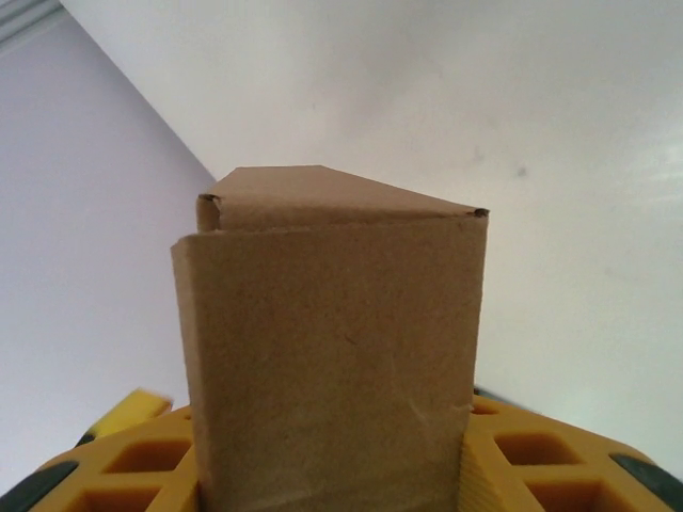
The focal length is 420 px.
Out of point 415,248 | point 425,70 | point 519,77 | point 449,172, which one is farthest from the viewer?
point 449,172

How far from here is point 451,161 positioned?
0.221 meters

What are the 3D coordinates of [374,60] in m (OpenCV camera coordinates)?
(0.015, -0.098, 0.209)

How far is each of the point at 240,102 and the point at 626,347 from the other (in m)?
0.347

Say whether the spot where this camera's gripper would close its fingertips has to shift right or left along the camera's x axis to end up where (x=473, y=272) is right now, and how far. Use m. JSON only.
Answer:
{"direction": "right", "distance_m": 0.019}

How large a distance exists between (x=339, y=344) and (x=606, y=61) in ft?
0.436

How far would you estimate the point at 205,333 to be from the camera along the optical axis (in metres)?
0.055

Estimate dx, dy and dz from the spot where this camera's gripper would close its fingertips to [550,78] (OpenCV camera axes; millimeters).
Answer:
(73, -99, 55)

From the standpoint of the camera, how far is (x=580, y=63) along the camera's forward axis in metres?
0.138

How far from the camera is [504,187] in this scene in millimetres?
205

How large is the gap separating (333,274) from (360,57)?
19.0cm

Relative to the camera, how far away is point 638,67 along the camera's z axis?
4.96 inches

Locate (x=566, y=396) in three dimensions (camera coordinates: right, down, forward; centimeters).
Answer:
(16.7, 10.6, 31.0)

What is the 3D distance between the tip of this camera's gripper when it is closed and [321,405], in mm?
35

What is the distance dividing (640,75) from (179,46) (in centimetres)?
38.7

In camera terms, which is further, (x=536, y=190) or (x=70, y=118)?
(x=70, y=118)

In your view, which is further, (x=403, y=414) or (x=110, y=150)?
(x=110, y=150)

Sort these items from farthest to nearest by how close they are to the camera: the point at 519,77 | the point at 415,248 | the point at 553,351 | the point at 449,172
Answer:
the point at 553,351, the point at 449,172, the point at 519,77, the point at 415,248

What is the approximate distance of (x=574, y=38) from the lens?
0.438 ft

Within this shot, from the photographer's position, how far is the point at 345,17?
0.203 m

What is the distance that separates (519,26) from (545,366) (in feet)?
0.795

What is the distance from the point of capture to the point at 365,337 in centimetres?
6.1

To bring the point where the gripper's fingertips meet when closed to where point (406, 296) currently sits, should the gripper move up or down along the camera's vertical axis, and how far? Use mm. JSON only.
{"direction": "up", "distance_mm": 30}

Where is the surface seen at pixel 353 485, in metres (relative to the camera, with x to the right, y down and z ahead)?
(0.002, 0.036, 0.065)

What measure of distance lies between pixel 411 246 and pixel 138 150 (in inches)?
28.63

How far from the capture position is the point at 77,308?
25.61 inches

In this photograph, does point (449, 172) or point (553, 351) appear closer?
point (449, 172)
